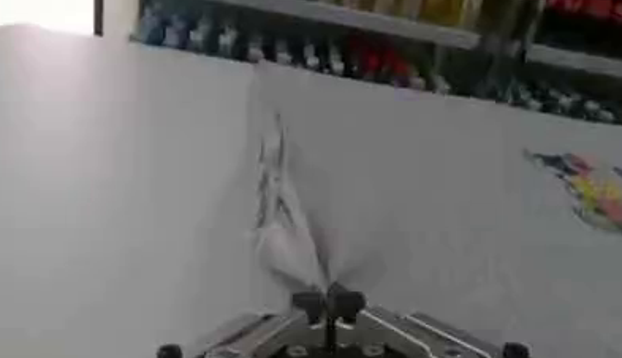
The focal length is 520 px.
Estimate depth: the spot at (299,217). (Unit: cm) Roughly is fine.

roughly 31 cm

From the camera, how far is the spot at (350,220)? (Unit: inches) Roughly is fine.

roughly 13 in

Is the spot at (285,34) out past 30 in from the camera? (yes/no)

yes

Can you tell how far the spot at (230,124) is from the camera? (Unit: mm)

roughly 426 mm

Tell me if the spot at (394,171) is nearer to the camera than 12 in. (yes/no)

no

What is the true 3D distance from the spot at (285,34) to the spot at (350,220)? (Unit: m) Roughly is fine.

roughly 1.25 m

